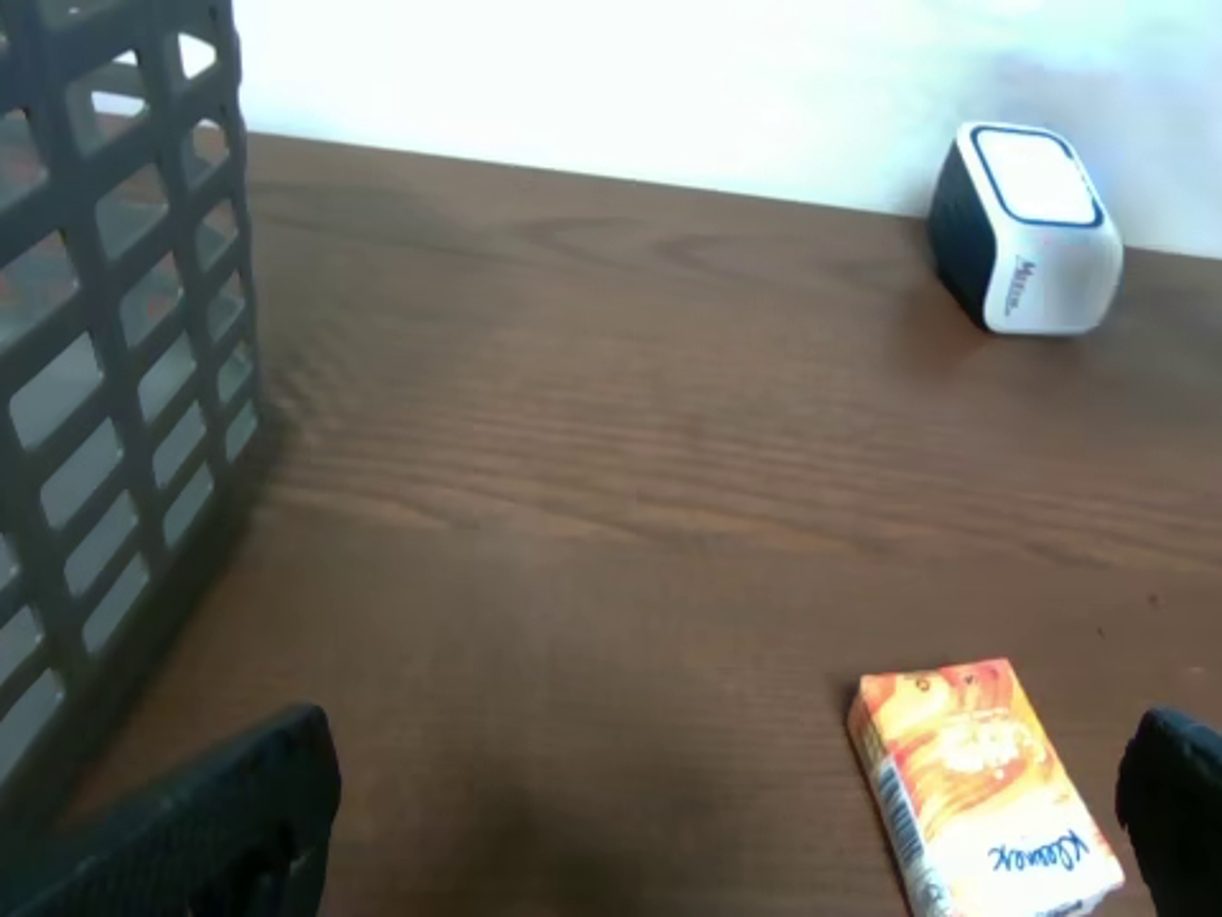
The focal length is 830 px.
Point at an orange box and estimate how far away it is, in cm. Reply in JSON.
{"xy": [986, 783], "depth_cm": 24.6}
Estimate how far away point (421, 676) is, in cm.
26.8
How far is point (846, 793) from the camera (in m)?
0.26
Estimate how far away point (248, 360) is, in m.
0.26
